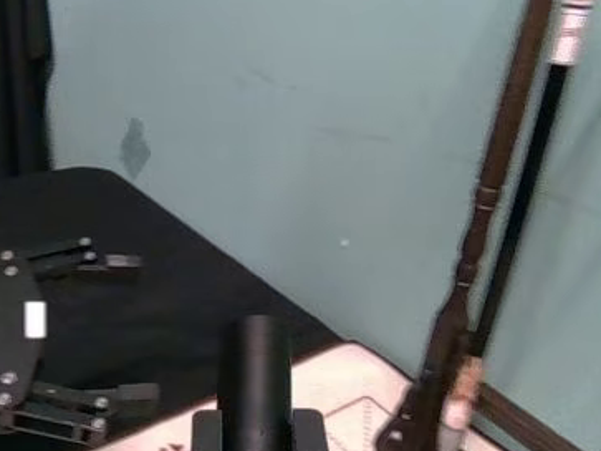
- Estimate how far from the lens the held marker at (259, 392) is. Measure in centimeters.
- Close to 16.4 cm.
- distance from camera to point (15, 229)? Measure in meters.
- Estimated at 0.636 m.
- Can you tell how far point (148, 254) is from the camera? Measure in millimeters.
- About 621 mm.
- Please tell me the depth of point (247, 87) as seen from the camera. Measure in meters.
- Somewhere near 0.579 m.
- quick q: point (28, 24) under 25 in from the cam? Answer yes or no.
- no
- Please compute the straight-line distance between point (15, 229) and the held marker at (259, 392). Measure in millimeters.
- Roughly 550 mm in a straight line.
